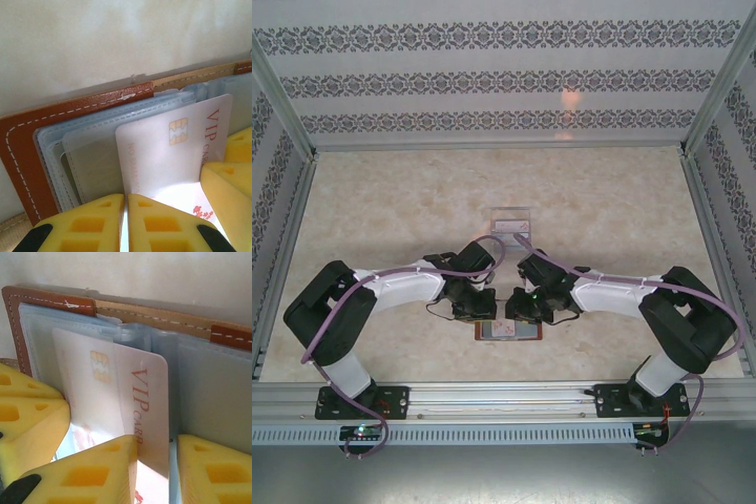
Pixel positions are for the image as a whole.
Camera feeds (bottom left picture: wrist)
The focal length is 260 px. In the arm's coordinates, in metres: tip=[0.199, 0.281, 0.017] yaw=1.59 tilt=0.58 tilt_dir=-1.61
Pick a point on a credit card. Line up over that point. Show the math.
Credit card: at (117, 386)
Going straight down, the gripper lands at: (158, 446)
Gap right in the picture ≈ -0.014 m
Gap up in the picture ≈ 0.023 m
Picture right, in the arm's axes = (cos(yaw), sin(yaw)) = (cos(1.59), sin(1.59)) = (-0.019, 1.000)
Picture up, in the arm's axes = (-sin(yaw), cos(yaw)) = (-1.000, -0.019)
Move = gap right × picture right + gap up × picture up = -0.014 × (-0.019, 1.000) + 0.023 × (-1.000, -0.019) = (-0.023, -0.014) m
New position = tip + move = (0.199, 0.281) + (-0.023, -0.014) = (0.176, 0.267) m
Distance to move = √((-0.023)² + (-0.014)²) = 0.027 m
Lined up before the move (within 0.02 m)? 0.027 ≥ 0.02, so no
